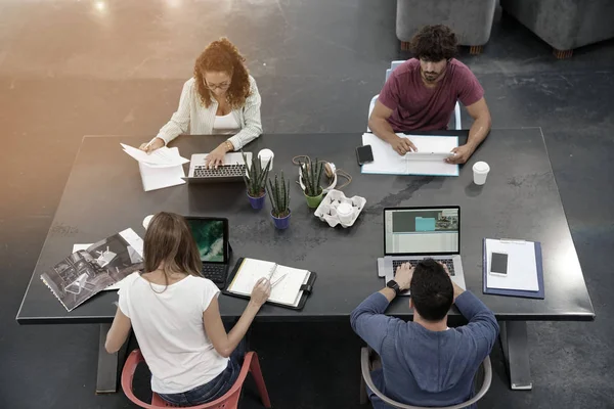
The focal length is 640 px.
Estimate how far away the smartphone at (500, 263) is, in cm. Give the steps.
Opposite edges: (498, 252), (498, 275)
Real size across the line of sight: about 9.4 cm
Size in pixels = 275 - 252 = 23 px
Distance from the camera = focal length * real size / size in pixels = 640 * 9.4 / 23 = 261.6 cm
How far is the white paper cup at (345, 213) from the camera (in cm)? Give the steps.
Opposite edges: (345, 202), (345, 224)
Real size across the line of sight: about 9.5 cm
Size in pixels = 224 - 202 = 22 px
Distance from the camera = focal length * real size / size in pixels = 640 * 9.5 / 22 = 276.4 cm
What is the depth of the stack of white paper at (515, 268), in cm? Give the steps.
Opposite edges: (485, 265), (536, 265)
Real size across the line of sight: about 20.9 cm
Size in pixels = 536 - 485 = 51 px
Distance from the camera = focal length * real size / size in pixels = 640 * 20.9 / 51 = 262.3 cm
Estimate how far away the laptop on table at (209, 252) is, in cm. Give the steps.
Opposite edges: (198, 216), (222, 289)
Real size across the line of sight: about 32.5 cm
Size in pixels = sqrt((222 - 198)^2 + (289 - 216)^2) = 77 px
Distance from the camera = focal length * real size / size in pixels = 640 * 32.5 / 77 = 270.1 cm
